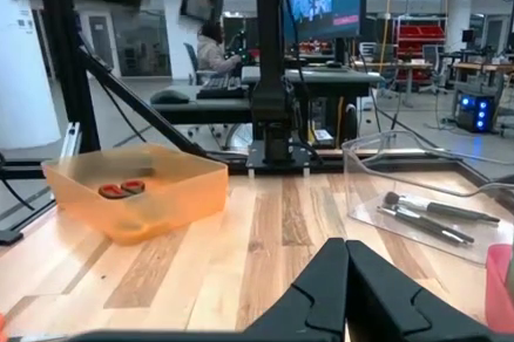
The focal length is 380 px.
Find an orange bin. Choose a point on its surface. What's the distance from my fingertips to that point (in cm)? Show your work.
Where the fingertips would meet: at (347, 256), depth ≈ 10.9 cm
Orange bin: at (183, 196), depth ≈ 52.2 cm
Ahead = object depth - fingertip depth = 52.2 - 10.9 = 41.3 cm
Right of the fingertips ≈ -18.3 cm
Down from the fingertips ≈ -1.2 cm
Distance = sqrt(ahead^2 + right^2 + down^2) = sqrt(41.3^2 + (-18.3)^2 + (-1.2)^2) = 45.2 cm
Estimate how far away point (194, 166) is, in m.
0.634
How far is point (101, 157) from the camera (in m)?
0.658
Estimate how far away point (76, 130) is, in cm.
68.1
